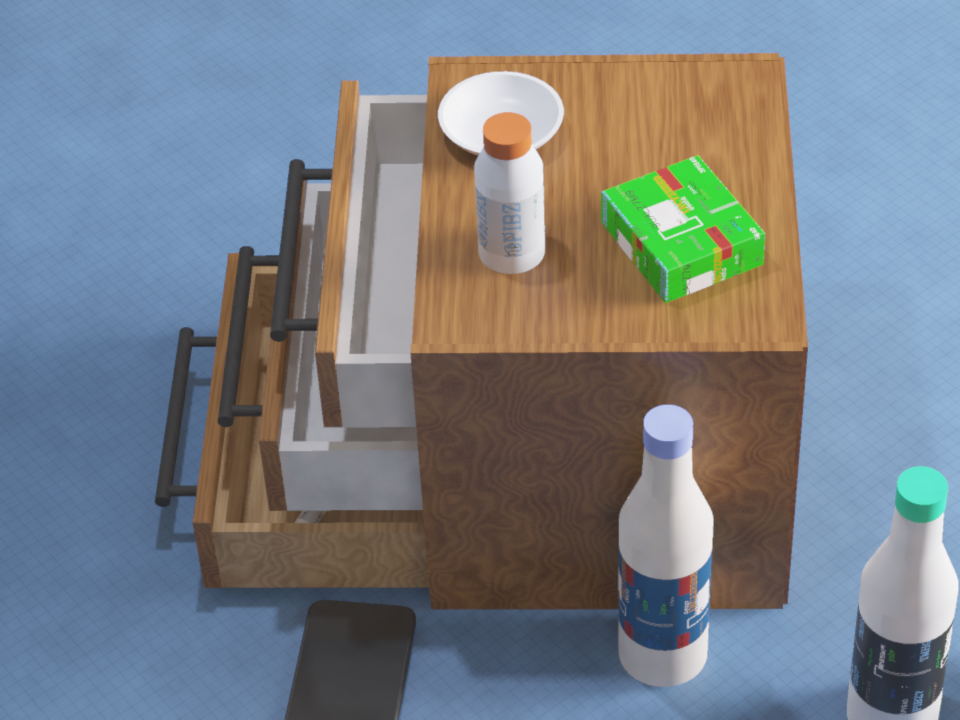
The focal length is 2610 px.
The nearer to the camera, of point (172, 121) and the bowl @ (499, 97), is the bowl @ (499, 97).
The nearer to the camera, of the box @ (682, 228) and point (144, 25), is the box @ (682, 228).
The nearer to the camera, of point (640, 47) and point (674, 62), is point (674, 62).
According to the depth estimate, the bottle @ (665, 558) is 1.65 m from the camera.
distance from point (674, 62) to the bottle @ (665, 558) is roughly 0.36 m
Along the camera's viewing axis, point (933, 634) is 1.62 m out.
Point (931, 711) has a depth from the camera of 1.69 m.
